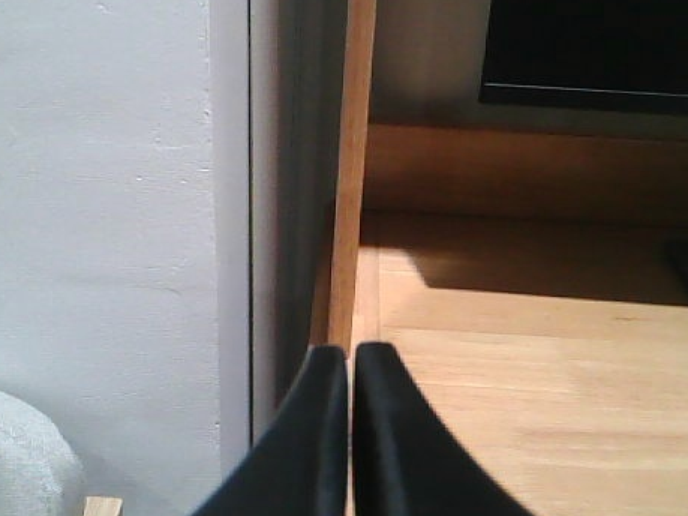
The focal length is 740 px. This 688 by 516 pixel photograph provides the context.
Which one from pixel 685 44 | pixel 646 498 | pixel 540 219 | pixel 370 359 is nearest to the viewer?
pixel 370 359

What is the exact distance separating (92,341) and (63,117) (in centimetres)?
14.2

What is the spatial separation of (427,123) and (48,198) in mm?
343

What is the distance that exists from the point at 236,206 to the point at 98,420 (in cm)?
16.7

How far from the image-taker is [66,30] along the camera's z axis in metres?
0.365

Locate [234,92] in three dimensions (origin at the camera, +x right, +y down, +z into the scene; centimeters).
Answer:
(-6.3, -9.6, 42.5)

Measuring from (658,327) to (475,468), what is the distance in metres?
0.465

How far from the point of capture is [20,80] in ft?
1.225

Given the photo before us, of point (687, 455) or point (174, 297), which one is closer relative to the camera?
point (687, 455)

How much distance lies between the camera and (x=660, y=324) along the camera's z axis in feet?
1.659

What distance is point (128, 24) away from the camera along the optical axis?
366 millimetres

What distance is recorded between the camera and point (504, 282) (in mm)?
545

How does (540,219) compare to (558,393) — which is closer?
(558,393)

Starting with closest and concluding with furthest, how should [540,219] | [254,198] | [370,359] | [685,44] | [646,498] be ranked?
[370,359]
[646,498]
[685,44]
[254,198]
[540,219]

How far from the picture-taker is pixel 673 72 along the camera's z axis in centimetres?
42.6

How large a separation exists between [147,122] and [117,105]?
17 mm

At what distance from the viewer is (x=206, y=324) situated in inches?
17.98

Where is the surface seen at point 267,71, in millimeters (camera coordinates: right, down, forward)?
(-50, -123, 482)

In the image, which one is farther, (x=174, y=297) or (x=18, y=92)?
(x=174, y=297)

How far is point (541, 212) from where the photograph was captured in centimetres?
64.7

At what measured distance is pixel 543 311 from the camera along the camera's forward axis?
0.514 metres

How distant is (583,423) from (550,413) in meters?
0.018

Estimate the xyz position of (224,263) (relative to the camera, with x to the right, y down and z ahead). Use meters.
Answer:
(-0.072, 0.003, 0.449)
